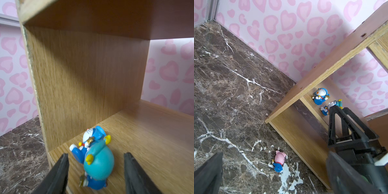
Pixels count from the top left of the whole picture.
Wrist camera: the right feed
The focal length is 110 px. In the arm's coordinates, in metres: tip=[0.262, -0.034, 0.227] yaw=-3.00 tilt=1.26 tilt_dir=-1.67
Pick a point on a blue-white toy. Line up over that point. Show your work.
Blue-white toy: pixel (320, 95)
Spot straight below the gripper: (214, 180)
Error right in the picture: about 0.151 m
Error up in the picture: about 0.155 m
Picture right, in the arm's axes = (cos(yaw), sin(yaw)) = (cos(-3.00), sin(-3.00)) = (-0.990, -0.141)
Picture up, in the arm's axes = (-sin(yaw), cos(yaw)) = (0.141, -0.990)
Move = error right * picture right + error up * picture up = 0.151 * (-0.990, -0.141) + 0.155 * (0.141, -0.990) = (-0.128, -0.175) m
New position = tip + move = (0.262, -0.034) + (-0.128, -0.175) = (0.134, -0.209) m
Distance to move = sqrt((-0.128)^2 + (-0.175)^2) = 0.217 m
Already lined up (within 0.02 m)? 0.217 >= 0.02, so no
